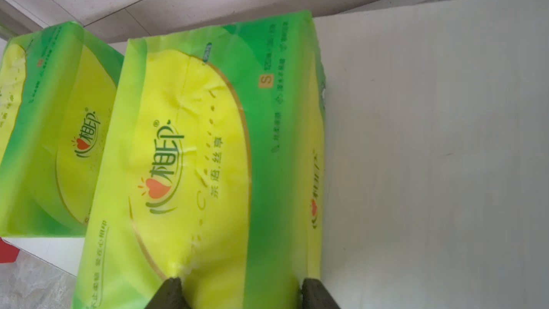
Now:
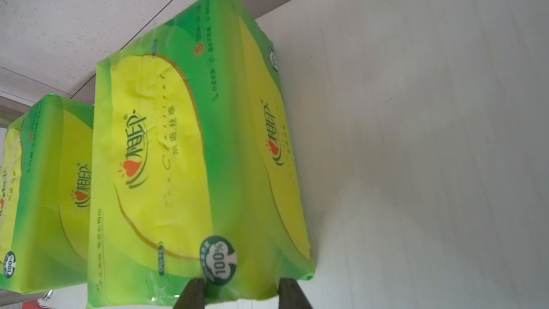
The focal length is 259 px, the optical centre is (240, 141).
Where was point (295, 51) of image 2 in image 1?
[356, 67]
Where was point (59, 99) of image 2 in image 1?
[80, 30]
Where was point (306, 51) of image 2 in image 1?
[368, 72]
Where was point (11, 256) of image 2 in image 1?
out of view
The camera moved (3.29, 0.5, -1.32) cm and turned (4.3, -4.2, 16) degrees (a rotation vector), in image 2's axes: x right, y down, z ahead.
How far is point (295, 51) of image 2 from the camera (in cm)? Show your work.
Same point in image 1: (356, 67)
Lens distortion: small, but non-square pixels can throw off triangulation
Depth by eye ≈ 16.6 cm
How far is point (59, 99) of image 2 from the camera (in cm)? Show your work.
Same point in image 1: (80, 30)
Lens distortion: small, but non-square pixels can throw off triangulation
Depth by eye ≈ 20.6 cm
